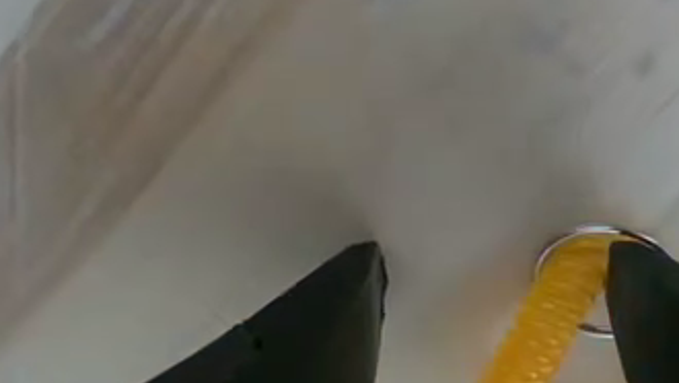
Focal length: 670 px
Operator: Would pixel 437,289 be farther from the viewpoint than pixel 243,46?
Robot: yes
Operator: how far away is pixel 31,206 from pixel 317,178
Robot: approx. 41 millimeters
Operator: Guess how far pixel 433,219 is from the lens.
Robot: approx. 107 millimeters
